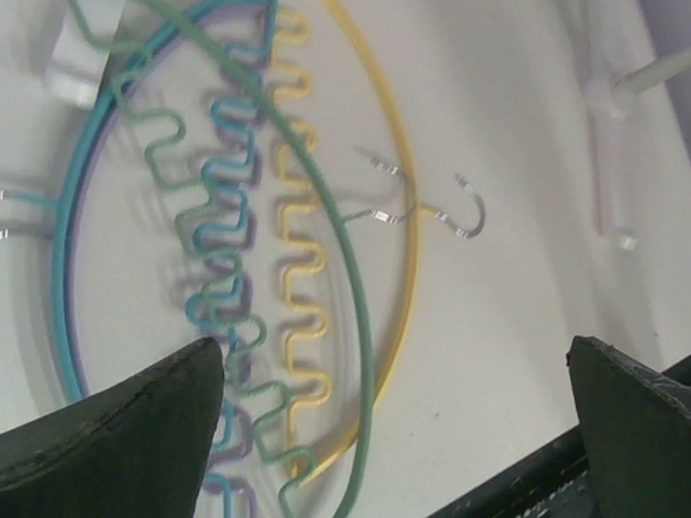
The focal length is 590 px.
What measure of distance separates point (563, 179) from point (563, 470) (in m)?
0.30

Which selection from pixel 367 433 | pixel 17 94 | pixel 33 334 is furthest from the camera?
pixel 367 433

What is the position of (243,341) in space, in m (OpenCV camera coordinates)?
(-0.069, 0.057, 0.413)

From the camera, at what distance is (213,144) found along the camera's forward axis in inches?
17.09

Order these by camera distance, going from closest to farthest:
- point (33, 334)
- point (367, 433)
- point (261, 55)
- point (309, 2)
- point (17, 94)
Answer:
1. point (33, 334)
2. point (17, 94)
3. point (367, 433)
4. point (261, 55)
5. point (309, 2)

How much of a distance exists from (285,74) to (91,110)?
0.484 feet

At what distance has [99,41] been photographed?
391 mm

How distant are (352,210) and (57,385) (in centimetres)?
24.0

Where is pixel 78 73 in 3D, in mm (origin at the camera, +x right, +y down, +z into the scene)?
(-162, -113, 381)

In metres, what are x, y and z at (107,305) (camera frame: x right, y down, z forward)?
(-0.145, 0.029, 0.378)

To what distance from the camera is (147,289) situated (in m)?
0.39

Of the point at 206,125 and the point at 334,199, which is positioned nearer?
the point at 206,125

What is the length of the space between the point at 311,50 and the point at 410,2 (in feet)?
0.43

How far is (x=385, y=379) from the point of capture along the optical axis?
454 millimetres

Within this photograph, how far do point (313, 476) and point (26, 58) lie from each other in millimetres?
327

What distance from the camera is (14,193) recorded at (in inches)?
14.48

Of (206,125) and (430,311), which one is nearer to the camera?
(206,125)

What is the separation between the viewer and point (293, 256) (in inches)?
17.53

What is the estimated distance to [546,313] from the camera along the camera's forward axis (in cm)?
56.0

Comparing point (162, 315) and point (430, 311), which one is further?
point (430, 311)

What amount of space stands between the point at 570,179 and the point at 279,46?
336 millimetres

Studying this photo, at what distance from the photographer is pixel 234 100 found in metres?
0.45

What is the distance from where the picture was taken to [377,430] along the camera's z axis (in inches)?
17.55
